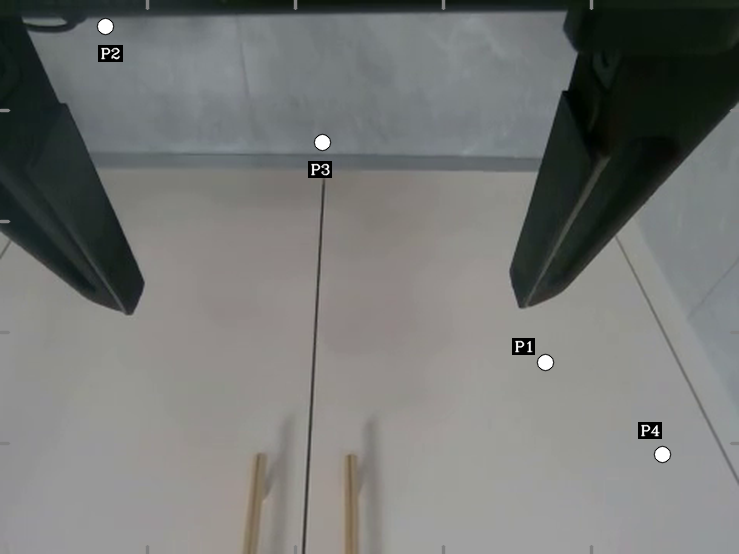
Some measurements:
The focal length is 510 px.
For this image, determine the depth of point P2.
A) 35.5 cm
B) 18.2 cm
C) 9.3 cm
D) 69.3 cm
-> D) 69.3 cm
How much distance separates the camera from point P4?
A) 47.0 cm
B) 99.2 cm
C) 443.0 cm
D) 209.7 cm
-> A) 47.0 cm
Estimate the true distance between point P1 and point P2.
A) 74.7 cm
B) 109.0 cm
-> A) 74.7 cm
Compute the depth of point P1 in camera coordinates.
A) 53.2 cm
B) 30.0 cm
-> A) 53.2 cm
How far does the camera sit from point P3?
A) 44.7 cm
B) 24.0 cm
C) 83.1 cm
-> C) 83.1 cm
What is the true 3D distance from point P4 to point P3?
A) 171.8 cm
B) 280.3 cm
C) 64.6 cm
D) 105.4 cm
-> C) 64.6 cm
